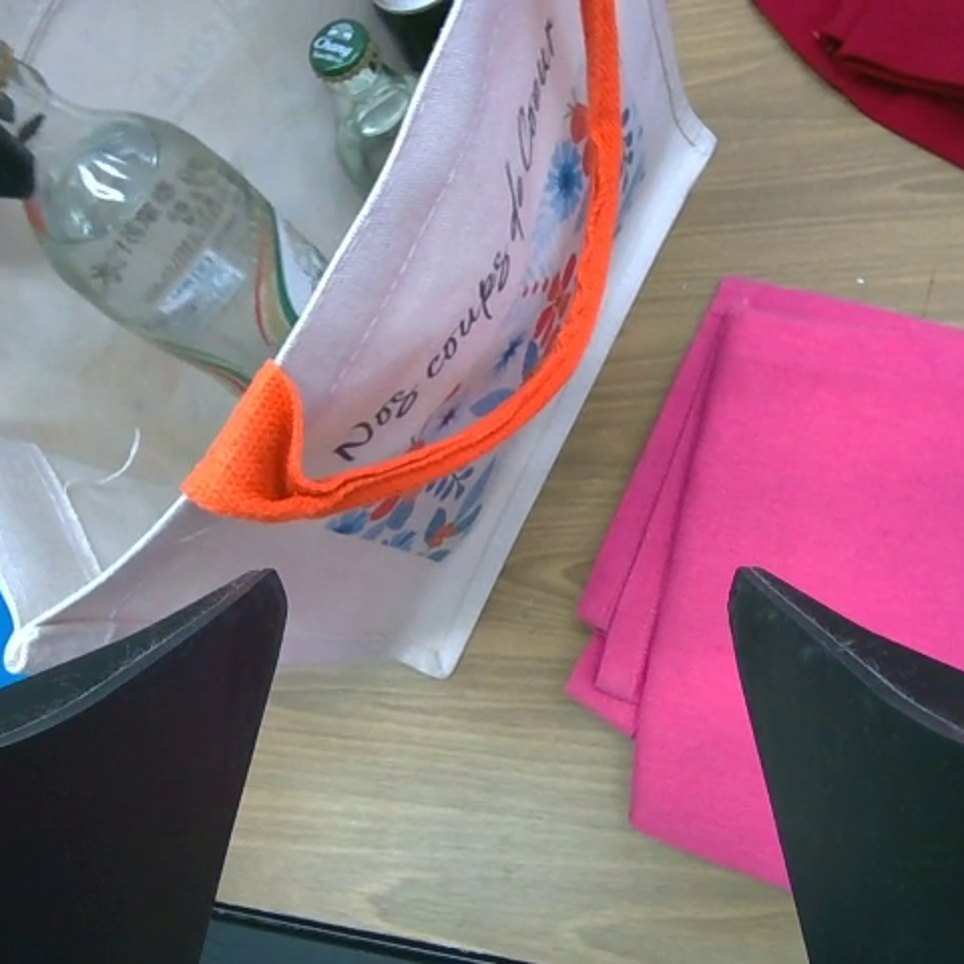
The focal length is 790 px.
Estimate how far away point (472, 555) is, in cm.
42.3
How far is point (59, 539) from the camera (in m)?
0.218
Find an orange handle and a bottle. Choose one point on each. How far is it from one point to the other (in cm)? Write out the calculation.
Orange handle: pixel (250, 476), depth ≈ 19.0 cm
Bottle: pixel (147, 221), depth ≈ 23.6 cm
Offset in the image plane ≈ 9.1 cm
Depth offset = 23.6 − 19.0 = 4.6 cm
Straight-line distance = √(offset in the image plane² + depth offset²) = √(9.1² + 4.6²) = 10.2 cm
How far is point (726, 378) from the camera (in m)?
0.372
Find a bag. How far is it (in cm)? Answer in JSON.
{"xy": [378, 466], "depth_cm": 22.7}
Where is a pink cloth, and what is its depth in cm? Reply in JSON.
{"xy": [958, 487], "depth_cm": 34.6}
